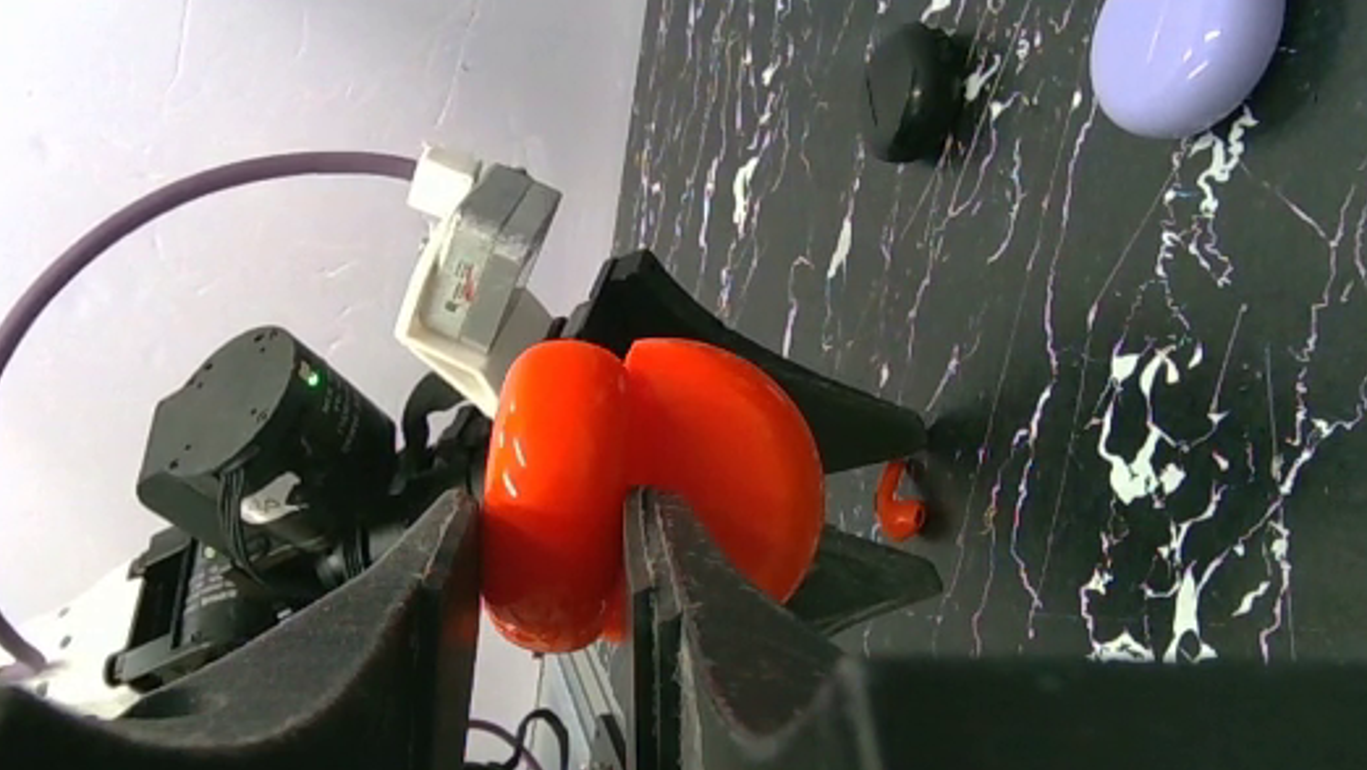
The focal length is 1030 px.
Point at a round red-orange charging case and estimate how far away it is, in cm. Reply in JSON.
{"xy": [663, 459], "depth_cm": 14.8}
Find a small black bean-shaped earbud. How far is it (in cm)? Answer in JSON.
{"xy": [917, 92], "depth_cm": 35.2}
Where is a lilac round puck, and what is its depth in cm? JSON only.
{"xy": [1190, 27], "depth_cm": 23.4}
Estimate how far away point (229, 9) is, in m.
0.720
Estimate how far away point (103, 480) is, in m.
0.797
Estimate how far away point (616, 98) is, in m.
0.798
